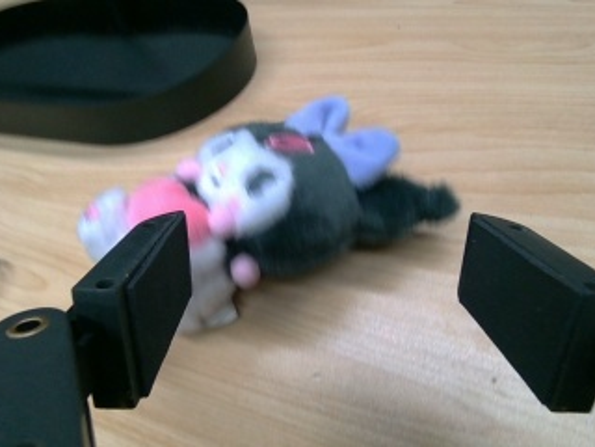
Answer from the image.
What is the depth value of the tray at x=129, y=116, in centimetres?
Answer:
Estimated at 23.1 centimetres.
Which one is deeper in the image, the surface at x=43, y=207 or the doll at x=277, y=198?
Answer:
The surface at x=43, y=207 is the more distant one.
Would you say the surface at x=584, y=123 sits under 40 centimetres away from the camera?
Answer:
yes
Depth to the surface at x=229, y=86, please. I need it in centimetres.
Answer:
25.5 centimetres or so.
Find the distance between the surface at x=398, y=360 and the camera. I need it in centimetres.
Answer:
I'd say 14.0 centimetres.
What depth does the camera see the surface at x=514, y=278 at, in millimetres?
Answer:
Depth: 80 millimetres.
